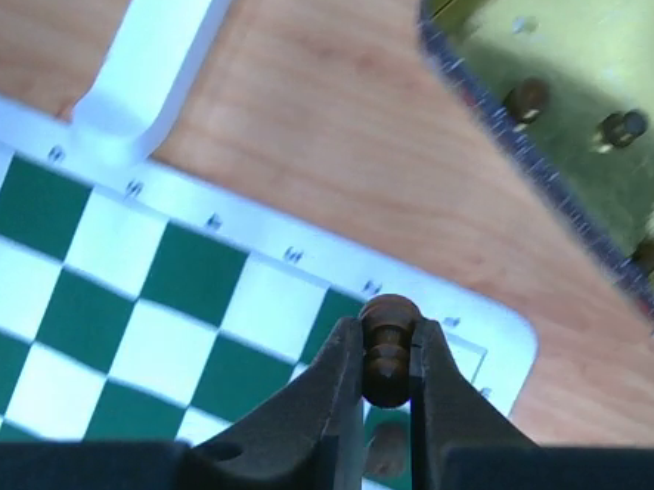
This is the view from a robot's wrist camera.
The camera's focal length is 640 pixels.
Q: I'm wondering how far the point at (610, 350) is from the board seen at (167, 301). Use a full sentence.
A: The segment joining the board seen at (167, 301) and the point at (610, 350) has a length of 7.7 inches.
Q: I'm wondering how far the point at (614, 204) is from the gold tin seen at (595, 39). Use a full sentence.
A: The segment joining the gold tin seen at (595, 39) and the point at (614, 204) has a length of 2.8 inches.
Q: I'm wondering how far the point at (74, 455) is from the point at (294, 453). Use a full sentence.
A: The segment joining the point at (294, 453) and the point at (74, 455) has a length of 1.6 inches.
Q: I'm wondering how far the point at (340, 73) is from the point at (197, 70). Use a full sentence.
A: The segment joining the point at (197, 70) and the point at (340, 73) has a length of 2.4 inches.
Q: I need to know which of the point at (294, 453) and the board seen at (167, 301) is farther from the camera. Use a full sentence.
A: Depth comparison of the point at (294, 453) and the board seen at (167, 301): the farther is the board seen at (167, 301).
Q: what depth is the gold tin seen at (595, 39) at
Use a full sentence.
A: In camera coordinates, the gold tin seen at (595, 39) has a depth of 10.2 inches.
